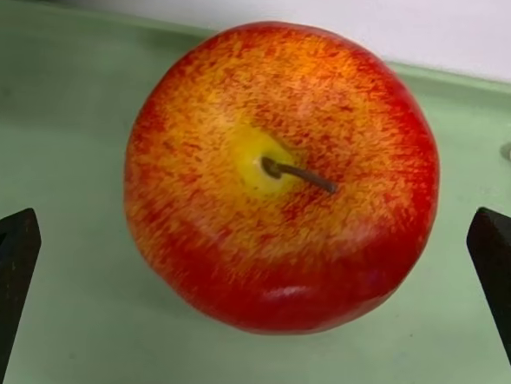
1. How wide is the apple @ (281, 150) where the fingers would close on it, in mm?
Just about 76 millimetres.
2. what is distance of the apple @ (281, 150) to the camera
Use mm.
Roughly 132 millimetres.
